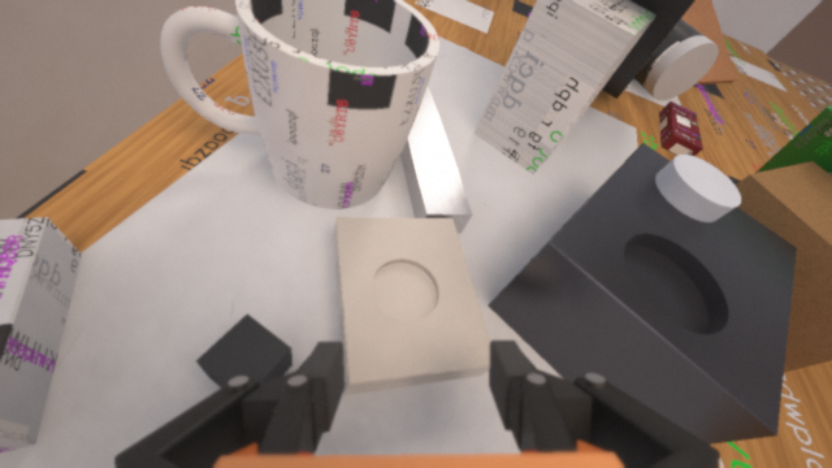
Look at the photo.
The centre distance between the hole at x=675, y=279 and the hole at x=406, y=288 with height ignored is 10.8 cm.
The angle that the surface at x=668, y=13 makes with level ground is 36 deg.
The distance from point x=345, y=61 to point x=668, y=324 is 20.6 cm.
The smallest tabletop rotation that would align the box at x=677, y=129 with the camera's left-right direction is 65 deg.
